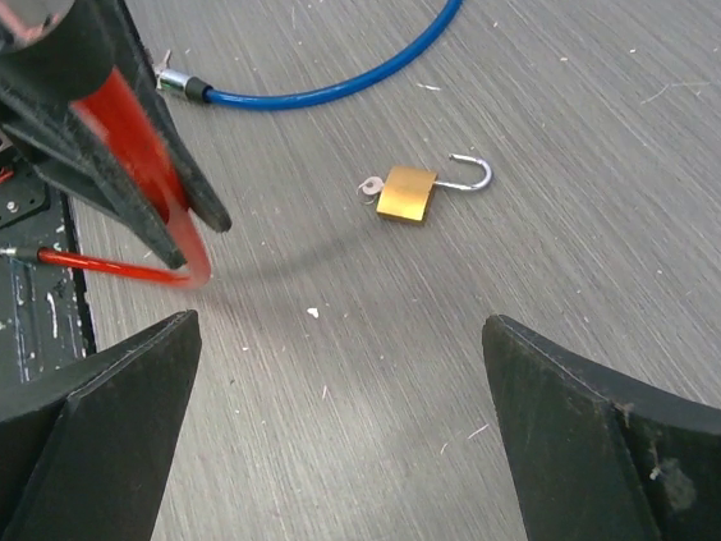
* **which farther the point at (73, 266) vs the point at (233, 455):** The point at (73, 266).
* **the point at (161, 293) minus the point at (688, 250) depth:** 3.0 inches.
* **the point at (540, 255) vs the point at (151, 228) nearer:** The point at (151, 228).
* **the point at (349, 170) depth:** 18.0 inches.
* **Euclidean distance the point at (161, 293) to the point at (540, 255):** 12.7 inches.
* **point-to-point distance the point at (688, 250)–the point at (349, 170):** 10.8 inches.
